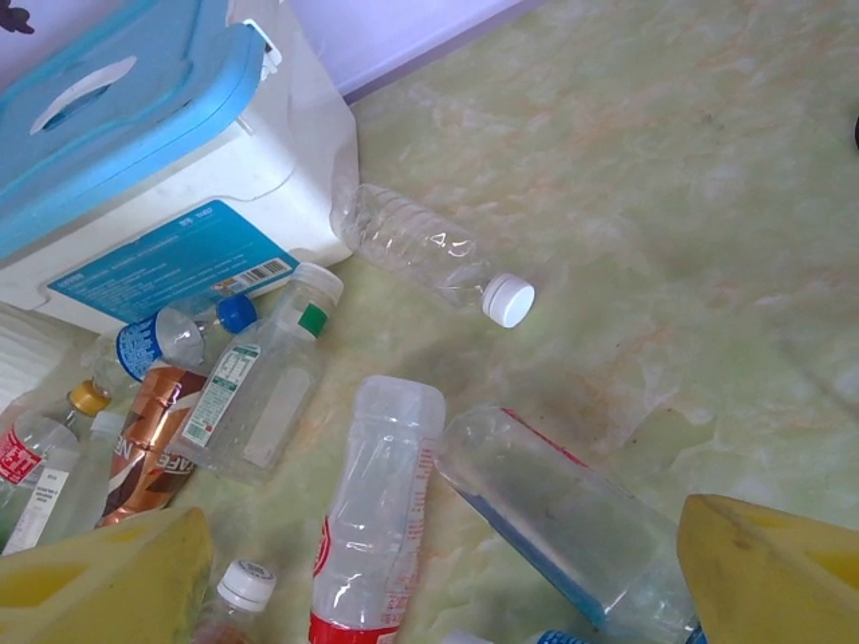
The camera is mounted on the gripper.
Say the depth of the slim bottle near (395, 234).
0.380 meters.
Would you say the slim bottle near (395, 234) is wider than 0.09 meters? Reply YES or NO.
NO.
Tell me how far into the scene the blue label near (138, 349) sits, measured from the camera.
0.431 meters.
